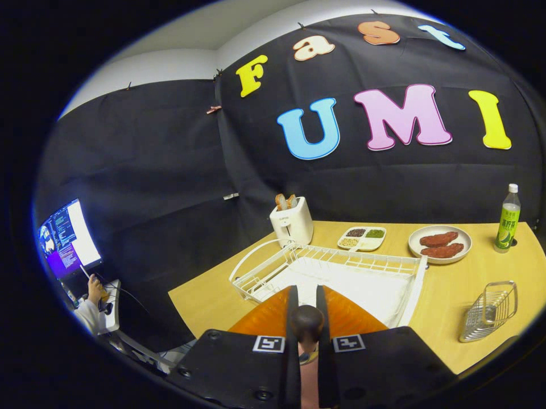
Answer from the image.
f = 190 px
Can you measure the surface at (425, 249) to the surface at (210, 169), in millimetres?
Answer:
Around 1128 mm
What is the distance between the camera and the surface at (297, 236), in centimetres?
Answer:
Around 63.8 cm
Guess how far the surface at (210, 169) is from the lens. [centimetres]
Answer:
Around 107.2 cm
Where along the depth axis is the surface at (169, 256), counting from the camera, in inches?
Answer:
Around 34.7 in
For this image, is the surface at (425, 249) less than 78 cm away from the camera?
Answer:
Yes
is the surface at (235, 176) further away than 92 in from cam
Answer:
No
